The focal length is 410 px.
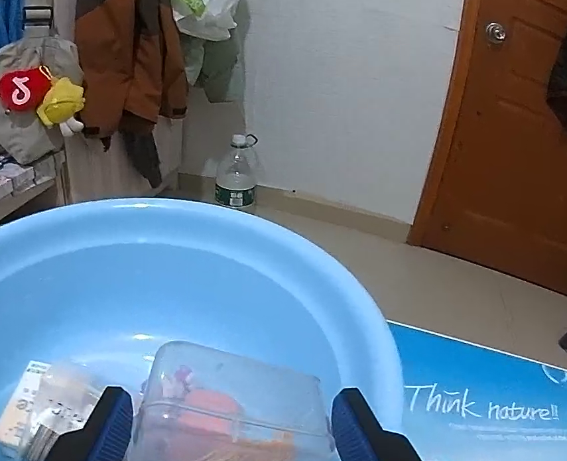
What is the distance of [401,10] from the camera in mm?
1238

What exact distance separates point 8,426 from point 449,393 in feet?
0.995

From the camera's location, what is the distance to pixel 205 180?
1.737 m

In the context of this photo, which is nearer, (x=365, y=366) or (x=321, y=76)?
(x=365, y=366)

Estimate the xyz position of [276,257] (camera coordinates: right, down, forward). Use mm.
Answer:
(-4, 16, 248)

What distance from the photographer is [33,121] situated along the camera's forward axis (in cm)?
78.5

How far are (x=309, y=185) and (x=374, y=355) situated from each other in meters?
1.499

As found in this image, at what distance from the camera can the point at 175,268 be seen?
26.6 cm

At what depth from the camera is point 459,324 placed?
124.1cm

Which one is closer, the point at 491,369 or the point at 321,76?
the point at 491,369

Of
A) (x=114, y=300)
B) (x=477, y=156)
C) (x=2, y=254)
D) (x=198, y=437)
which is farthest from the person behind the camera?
(x=477, y=156)

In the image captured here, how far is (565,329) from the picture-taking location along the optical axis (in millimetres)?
1294

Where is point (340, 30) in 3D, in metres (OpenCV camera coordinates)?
(0.220, -0.720, 1.330)

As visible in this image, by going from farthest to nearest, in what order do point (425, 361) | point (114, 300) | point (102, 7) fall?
point (102, 7)
point (425, 361)
point (114, 300)

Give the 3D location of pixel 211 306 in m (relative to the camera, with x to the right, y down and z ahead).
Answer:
(-0.048, 0.050, 0.264)

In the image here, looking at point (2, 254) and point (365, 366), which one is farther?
point (2, 254)

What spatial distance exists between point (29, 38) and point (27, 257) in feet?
2.585

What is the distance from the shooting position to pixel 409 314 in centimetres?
124.8

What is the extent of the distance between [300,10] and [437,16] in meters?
0.485

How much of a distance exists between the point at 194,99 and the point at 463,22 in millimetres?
1081

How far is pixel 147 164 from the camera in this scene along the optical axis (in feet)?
4.300

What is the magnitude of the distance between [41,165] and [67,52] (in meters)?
0.293

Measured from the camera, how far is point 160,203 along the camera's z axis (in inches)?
10.57
